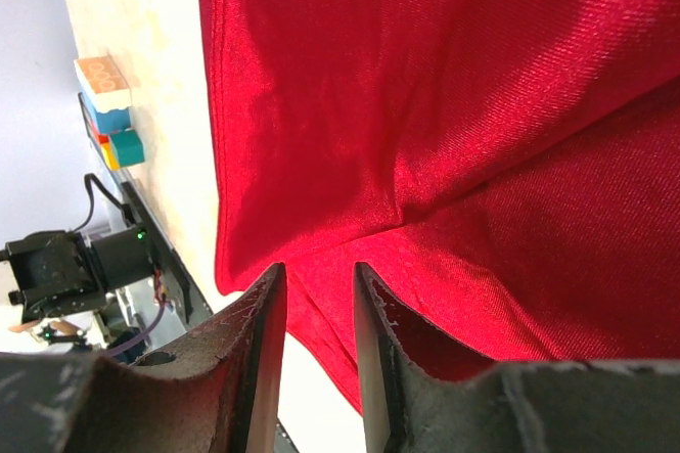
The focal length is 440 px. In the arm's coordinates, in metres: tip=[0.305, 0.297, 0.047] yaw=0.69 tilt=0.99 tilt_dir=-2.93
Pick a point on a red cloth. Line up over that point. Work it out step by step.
Red cloth: at (489, 120)
Going straight down, the gripper lands at: (383, 245)
Error right in the picture ≈ 0.040 m
Error up in the picture ≈ 0.056 m
Picture right, in the arm's axes = (cos(yaw), sin(yaw)) = (cos(0.69), sin(0.69)) = (0.771, 0.637)
Picture up, in the arm's axes = (-sin(yaw), cos(yaw)) = (-0.637, 0.771)
Move = error right · picture right + error up · picture up = 0.040 · (0.771, 0.637) + 0.056 · (-0.637, 0.771) = (-0.005, 0.069) m
Goal = tip + move = (0.305, 0.297) + (-0.005, 0.069) = (0.300, 0.366) m
Distance to move = √((-0.005)² + 0.069²) = 0.069 m
Lined up before moving (within 0.02 m)? 0.069 ≥ 0.02, so no
